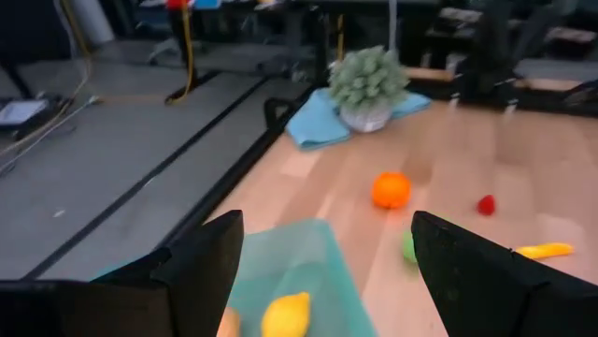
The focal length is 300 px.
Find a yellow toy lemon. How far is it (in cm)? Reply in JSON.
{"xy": [285, 321], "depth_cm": 27.1}
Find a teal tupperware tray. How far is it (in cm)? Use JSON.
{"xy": [291, 256], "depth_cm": 36.6}
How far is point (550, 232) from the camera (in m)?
0.378
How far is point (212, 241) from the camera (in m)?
0.078
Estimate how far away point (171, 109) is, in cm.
261.7
